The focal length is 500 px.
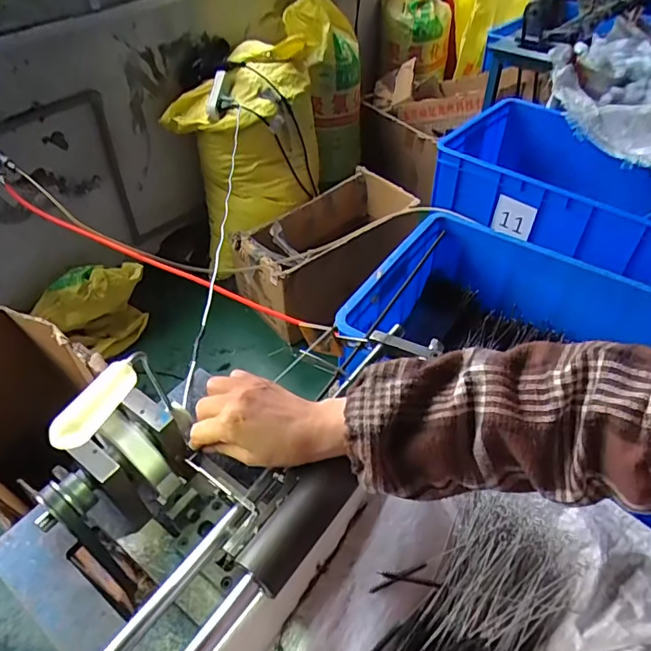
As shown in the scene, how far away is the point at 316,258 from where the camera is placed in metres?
1.349

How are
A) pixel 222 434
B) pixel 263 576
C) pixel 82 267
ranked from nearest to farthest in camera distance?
pixel 263 576, pixel 222 434, pixel 82 267

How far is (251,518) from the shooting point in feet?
1.424

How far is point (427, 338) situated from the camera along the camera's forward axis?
1060 millimetres

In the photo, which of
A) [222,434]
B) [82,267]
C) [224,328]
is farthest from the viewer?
[224,328]

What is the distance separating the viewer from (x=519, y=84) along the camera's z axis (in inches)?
62.01

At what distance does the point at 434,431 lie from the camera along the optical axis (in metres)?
0.403

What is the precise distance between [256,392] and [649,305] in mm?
813

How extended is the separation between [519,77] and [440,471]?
152.9 cm

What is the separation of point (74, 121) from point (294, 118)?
586 millimetres

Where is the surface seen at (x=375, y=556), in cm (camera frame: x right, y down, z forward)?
(4.9, 22.8, 49.2)

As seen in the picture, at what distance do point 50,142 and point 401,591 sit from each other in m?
1.334

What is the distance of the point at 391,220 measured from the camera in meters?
1.356

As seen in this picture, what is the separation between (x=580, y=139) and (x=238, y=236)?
3.113 feet

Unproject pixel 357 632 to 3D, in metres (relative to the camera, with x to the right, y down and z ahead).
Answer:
(0.029, 0.280, 0.455)

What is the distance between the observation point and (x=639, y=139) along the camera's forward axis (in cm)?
125.7

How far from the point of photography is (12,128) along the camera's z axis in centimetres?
119.2

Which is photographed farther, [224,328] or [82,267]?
[224,328]

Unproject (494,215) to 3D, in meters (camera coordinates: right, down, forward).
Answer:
(0.431, -0.281, 1.267)

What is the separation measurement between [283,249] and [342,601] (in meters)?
1.103

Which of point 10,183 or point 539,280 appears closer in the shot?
point 539,280

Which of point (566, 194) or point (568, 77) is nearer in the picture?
point (566, 194)

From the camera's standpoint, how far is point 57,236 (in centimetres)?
133.7
